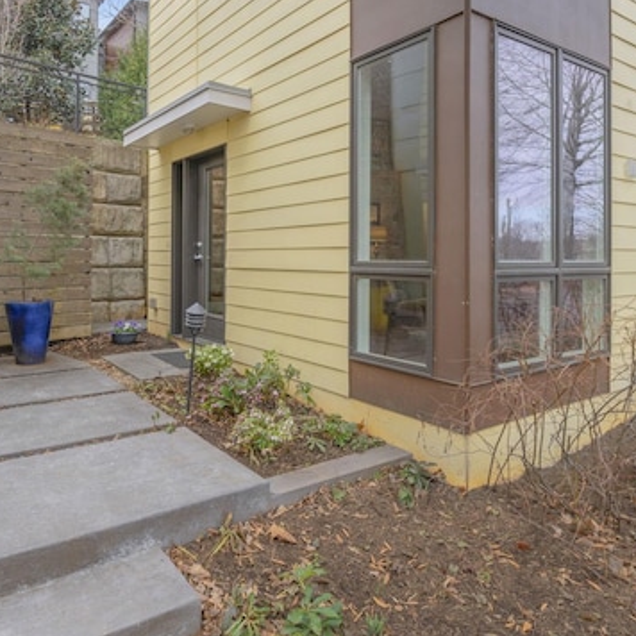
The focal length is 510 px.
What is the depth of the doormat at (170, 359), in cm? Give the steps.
Opposite edges: (153, 356), (186, 356)
Actual span ≈ 34.3 cm
Apparent span = 186 − 153 = 33 px
Depth = focal length × actual span / apparent span = 510 × 34.3 / 33 = 530.1 cm
